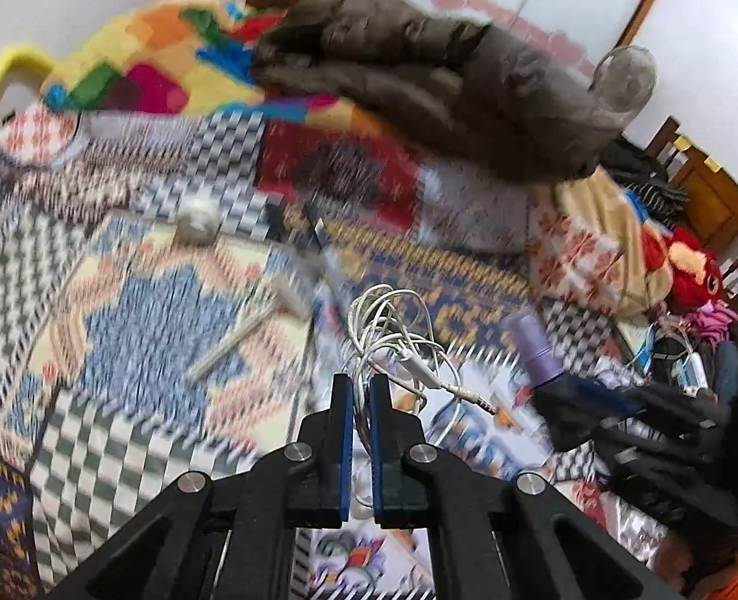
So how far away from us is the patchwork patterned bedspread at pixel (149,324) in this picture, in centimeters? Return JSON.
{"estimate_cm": 21.7}

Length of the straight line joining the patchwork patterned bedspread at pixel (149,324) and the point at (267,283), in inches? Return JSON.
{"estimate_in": 4.0}

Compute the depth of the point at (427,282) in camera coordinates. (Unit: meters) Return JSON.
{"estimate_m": 0.325}

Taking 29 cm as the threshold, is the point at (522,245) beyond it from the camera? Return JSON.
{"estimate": true}

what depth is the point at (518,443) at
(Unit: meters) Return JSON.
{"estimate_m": 0.252}

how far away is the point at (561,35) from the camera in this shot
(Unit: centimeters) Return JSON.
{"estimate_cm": 134.4}

